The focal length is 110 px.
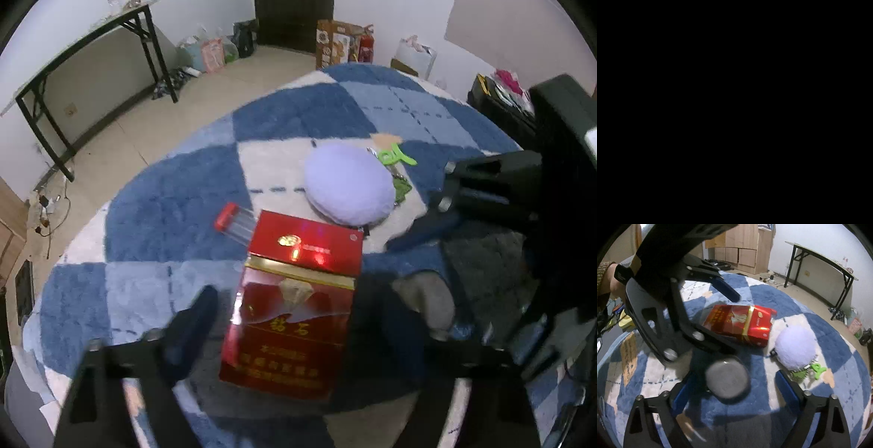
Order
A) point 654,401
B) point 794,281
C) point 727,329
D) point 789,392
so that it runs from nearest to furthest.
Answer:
point 654,401 < point 789,392 < point 727,329 < point 794,281

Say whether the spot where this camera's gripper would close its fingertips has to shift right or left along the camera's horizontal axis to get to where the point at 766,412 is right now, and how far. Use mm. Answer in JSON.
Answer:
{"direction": "right", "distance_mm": 30}

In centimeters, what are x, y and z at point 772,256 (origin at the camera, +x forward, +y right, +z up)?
(130.6, 61.6, 143.6)

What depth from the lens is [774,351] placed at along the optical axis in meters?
0.12

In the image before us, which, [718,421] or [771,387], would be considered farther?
[771,387]

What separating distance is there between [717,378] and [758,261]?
177.2cm

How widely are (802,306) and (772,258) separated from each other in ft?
6.02

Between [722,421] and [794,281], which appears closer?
[722,421]

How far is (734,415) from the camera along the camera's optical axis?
0.09 m

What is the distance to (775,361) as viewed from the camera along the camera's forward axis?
4.74 inches

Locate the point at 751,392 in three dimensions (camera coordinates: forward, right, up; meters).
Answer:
(0.101, 0.016, -0.054)

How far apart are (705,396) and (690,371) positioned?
0.105 ft

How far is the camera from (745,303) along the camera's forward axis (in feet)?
0.60

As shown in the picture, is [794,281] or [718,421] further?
[794,281]

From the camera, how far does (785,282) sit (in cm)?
117.3

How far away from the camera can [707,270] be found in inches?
4.67

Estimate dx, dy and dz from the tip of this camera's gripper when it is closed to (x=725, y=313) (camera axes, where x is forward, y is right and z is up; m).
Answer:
(0.008, -0.015, 0.073)

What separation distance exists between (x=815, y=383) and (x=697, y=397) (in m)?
0.14

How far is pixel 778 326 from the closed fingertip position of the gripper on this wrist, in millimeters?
89

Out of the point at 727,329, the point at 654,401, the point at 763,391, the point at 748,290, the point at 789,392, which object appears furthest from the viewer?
the point at 748,290

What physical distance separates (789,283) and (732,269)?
0.99 meters

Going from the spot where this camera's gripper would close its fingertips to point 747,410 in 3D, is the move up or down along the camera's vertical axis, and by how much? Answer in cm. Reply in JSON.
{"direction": "down", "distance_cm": 3.3}

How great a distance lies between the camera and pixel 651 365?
0.12 metres

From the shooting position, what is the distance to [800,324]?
14.7cm

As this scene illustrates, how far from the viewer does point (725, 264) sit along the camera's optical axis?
143.5cm

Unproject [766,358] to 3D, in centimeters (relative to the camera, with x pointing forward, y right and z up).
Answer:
(12.3, 3.6, -2.2)
